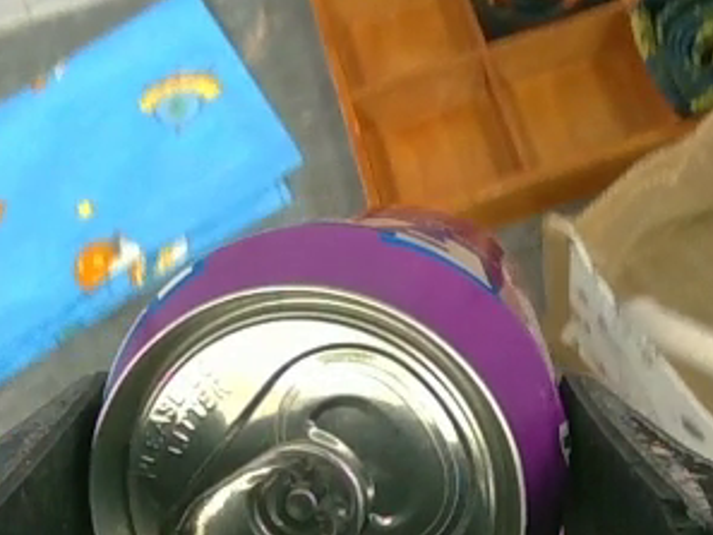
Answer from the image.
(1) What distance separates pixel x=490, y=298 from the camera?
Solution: roughly 12.7 centimetres
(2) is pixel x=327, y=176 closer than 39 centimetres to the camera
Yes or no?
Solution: no
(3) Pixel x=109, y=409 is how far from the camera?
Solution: roughly 11.7 centimetres
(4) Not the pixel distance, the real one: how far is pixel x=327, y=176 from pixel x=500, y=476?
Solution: roughly 48.3 centimetres
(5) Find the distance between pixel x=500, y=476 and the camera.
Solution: roughly 11.1 centimetres
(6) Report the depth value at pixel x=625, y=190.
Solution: roughly 39.1 centimetres
